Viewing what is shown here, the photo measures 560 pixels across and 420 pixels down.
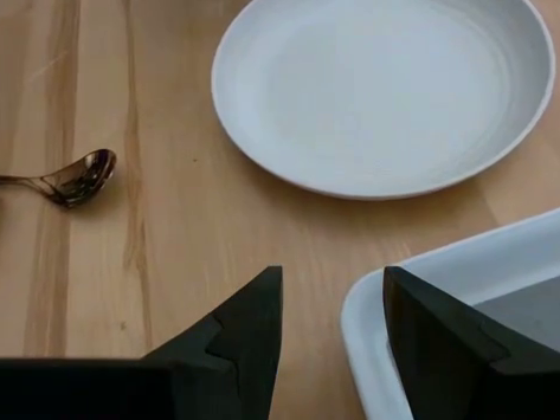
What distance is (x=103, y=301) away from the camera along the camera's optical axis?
0.697ft

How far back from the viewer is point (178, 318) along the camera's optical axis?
0.655ft

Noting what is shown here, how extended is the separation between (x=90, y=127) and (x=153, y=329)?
0.158m

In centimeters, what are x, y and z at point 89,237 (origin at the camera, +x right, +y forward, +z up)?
(-11.4, 23.4, -1.6)

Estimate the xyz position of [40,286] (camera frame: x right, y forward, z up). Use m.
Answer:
(-0.137, 0.224, -0.044)

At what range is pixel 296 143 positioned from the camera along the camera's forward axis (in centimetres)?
23.0

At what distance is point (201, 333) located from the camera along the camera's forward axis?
0.066 metres

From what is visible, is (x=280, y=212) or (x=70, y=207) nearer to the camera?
(x=280, y=212)

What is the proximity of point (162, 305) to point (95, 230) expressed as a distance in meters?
0.070

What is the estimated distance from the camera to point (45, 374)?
3.5cm

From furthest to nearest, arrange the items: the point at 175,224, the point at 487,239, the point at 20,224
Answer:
the point at 20,224 > the point at 175,224 > the point at 487,239

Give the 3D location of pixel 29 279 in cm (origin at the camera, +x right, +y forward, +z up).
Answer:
(-14.6, 22.8, -4.1)

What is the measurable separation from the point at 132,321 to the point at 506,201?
207 mm

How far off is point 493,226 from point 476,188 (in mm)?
23

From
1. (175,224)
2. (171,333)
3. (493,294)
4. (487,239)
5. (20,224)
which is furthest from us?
(20,224)

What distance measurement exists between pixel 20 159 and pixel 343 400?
0.265 meters

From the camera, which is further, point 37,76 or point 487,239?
point 37,76

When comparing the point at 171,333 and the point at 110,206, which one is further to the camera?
the point at 110,206

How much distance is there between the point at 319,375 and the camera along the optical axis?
17.5 centimetres

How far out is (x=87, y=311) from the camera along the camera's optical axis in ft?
0.693

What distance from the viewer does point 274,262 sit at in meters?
0.204

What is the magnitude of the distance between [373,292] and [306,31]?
0.664 feet

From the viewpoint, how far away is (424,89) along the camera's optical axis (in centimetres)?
23.0
